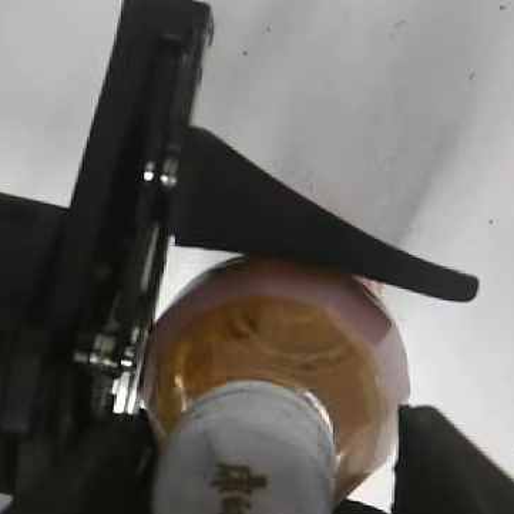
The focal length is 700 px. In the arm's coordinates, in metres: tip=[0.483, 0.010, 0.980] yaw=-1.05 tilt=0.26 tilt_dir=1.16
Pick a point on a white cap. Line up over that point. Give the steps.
White cap: pixel (245, 473)
Where the gripper would land: (268, 462)
Error right in the image ≈ -0.002 m
Error up in the image ≈ 0.005 m
Image right, in the arm's axes = (cos(yaw), sin(yaw)) = (cos(-1.05), sin(-1.05)) = (0.498, -0.867)
Image up, in the arm's axes = (-sin(yaw), cos(yaw)) = (0.867, 0.498)
Move = error right × image right + error up × image up = -0.002 × (0.498, -0.867) + 0.005 × (0.867, 0.498) = (0.003, 0.004) m
New position = tip + move = (0.483, 0.010) + (0.003, 0.004) = (0.486, 0.014) m
Distance to move = √(0.003² + 0.004²) = 0.005 m
Lined up to begin with (within 0.02 m)? 0.005 < 0.02, so yes
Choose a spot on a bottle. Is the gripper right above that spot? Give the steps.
Bottle: pixel (276, 366)
Where the gripper would land: (268, 462)
Error right in the image ≈ -0.001 m
Error up in the image ≈ 0.011 m
Image right, in the arm's axes = (cos(yaw), sin(yaw)) = (cos(-1.05), sin(-1.05)) = (0.498, -0.867)
Image up, in the arm's axes = (-sin(yaw), cos(yaw)) = (0.867, 0.498)
Move = error right × image right + error up × image up = -0.001 × (0.498, -0.867) + 0.011 × (0.867, 0.498) = (0.009, 0.006) m
New position = tip + move = (0.483, 0.010) + (0.009, 0.006) = (0.492, 0.016) m
Distance to move = √(0.009² + 0.006²) = 0.011 m
Lined up (within 0.02 m)? 0.011 < 0.02, so yes
